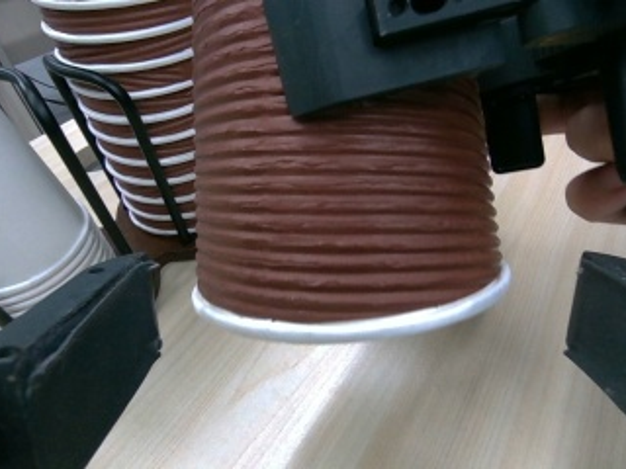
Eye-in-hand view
Looking through the camera, the point at (61, 112) is about 1698 mm away.
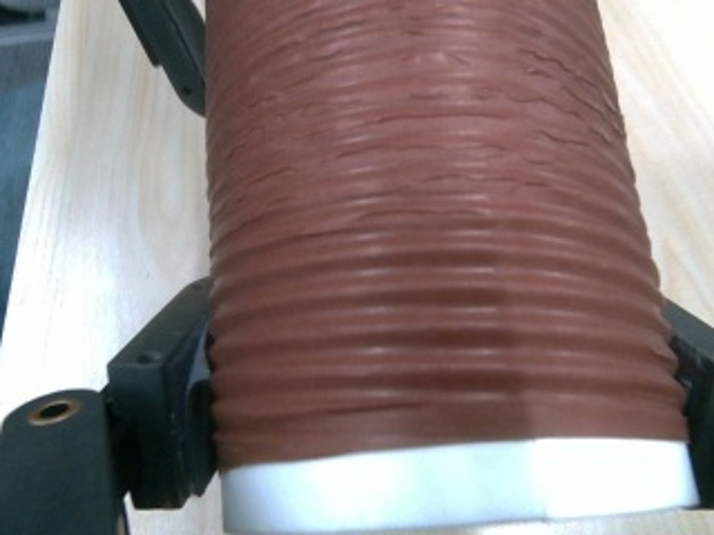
Looking through the camera, the point at (251, 206) is about 67 mm away.
